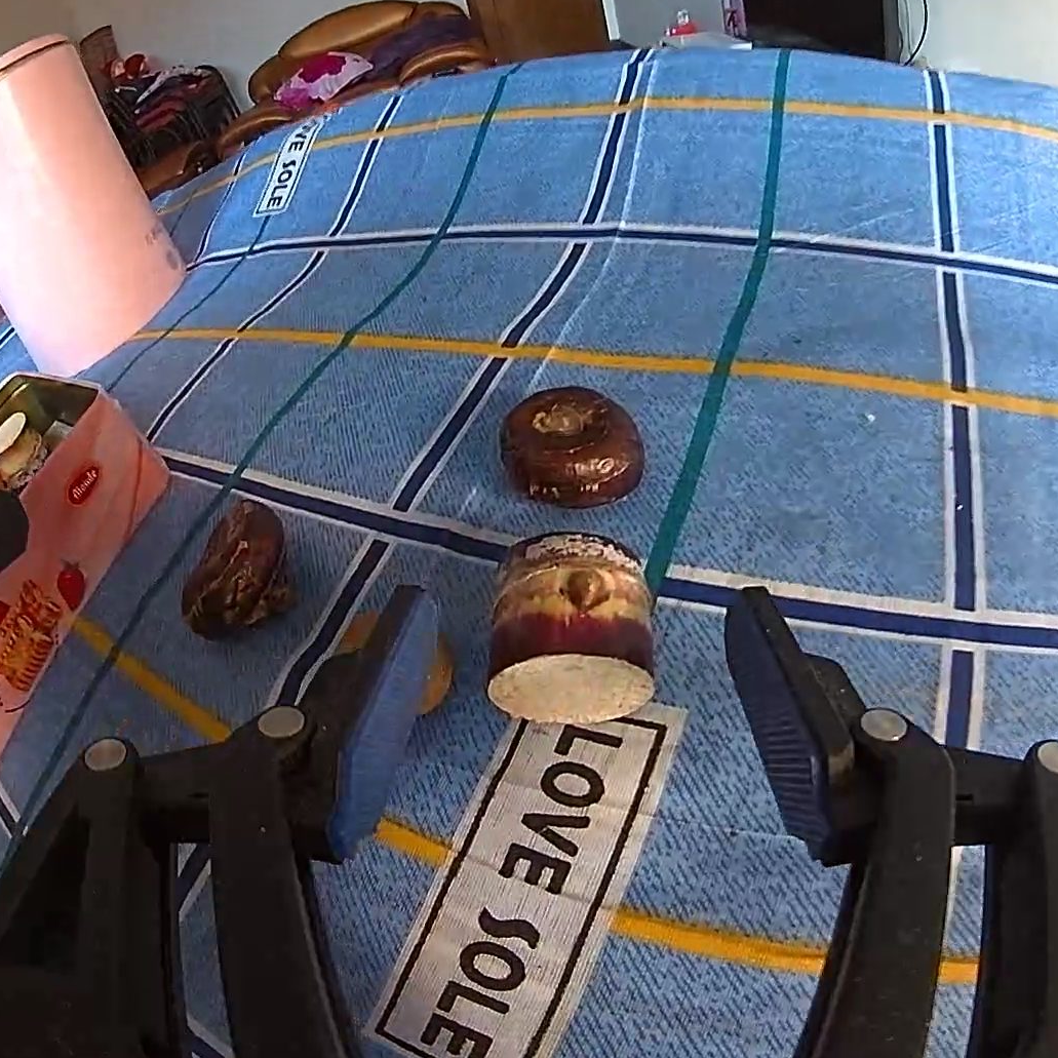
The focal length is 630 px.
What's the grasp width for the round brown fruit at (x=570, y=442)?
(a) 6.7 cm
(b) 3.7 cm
(b) 3.7 cm
